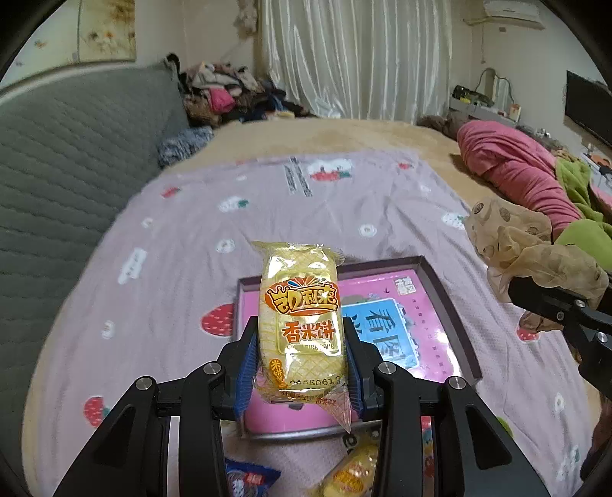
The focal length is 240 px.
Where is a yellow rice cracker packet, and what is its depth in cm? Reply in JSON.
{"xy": [300, 321], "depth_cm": 10.3}
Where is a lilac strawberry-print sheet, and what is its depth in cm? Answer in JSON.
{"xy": [344, 199], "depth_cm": 52.7}
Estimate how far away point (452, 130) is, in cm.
108.9
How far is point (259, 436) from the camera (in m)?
0.203
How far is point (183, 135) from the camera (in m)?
0.991
